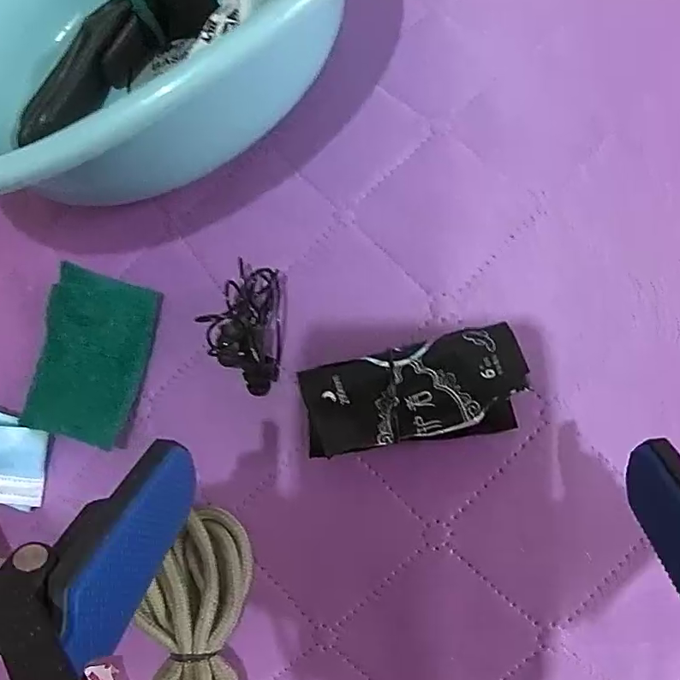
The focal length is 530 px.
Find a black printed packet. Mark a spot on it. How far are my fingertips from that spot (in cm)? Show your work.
Where the fingertips would meet: at (419, 437), depth ≈ 12.9 cm
Black printed packet: at (416, 401), depth ≈ 17.2 cm
Forward = object depth - fingertip depth = 17.2 - 12.9 = 4.3 cm
Right of the fingertips ≈ 0.0 cm
Down from the fingertips ≈ 0.0 cm
Total distance = sqrt(forward^2 + right^2 + down^2) = sqrt(4.3^2 + 0.0^2 + 0.0^2) = 4.3 cm
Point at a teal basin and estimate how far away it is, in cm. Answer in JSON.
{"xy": [151, 41], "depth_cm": 24.9}
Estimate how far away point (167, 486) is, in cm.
9.3
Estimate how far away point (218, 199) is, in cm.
22.8
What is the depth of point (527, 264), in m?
0.206
